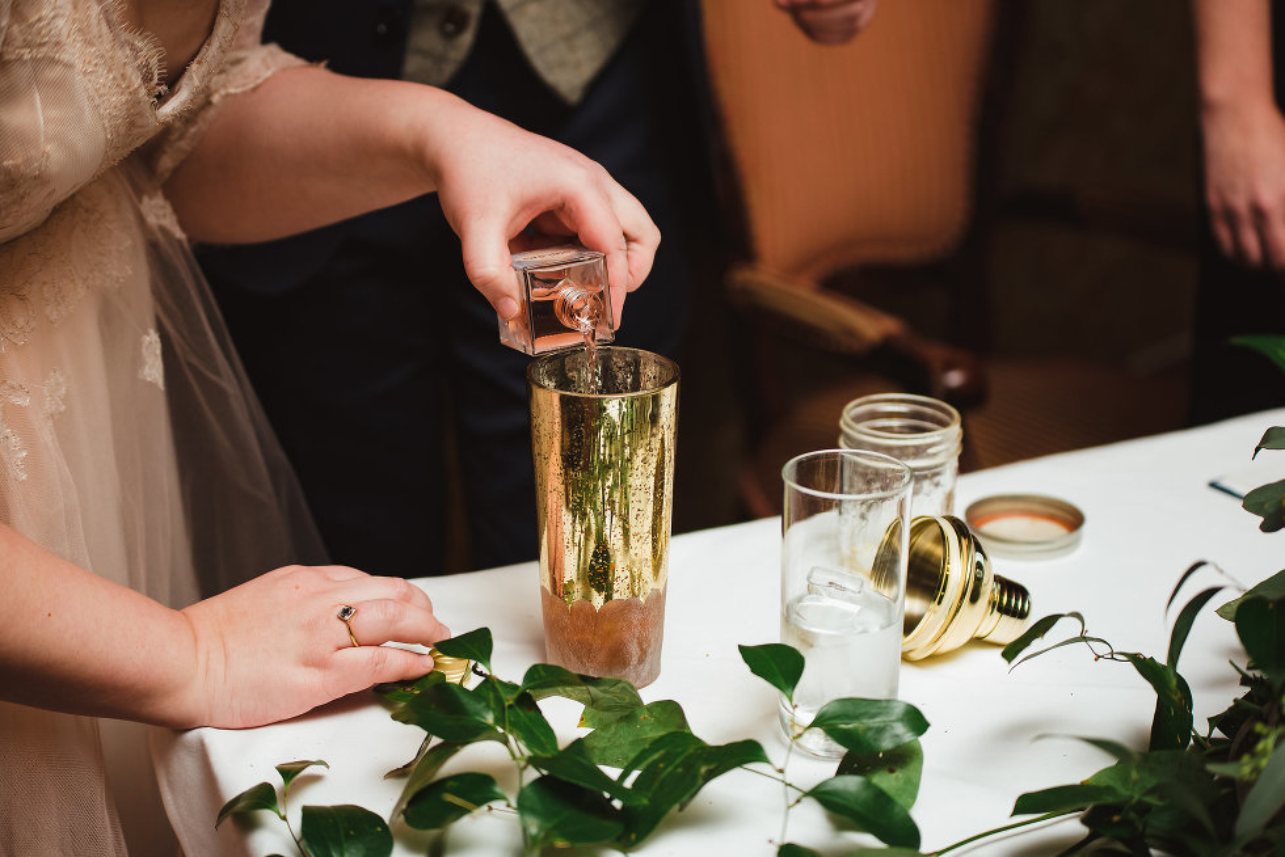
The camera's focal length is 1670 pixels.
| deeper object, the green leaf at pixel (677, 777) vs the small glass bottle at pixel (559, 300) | the small glass bottle |
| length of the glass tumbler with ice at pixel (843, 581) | 6.0 inches |
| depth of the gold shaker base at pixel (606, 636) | 33.2 inches |
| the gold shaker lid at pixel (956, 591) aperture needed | 2.9 inches |
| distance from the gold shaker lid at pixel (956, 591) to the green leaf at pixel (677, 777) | 8.1 inches |
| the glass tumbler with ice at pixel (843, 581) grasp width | 2.4 inches |
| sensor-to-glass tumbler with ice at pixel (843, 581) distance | 33.1 inches |
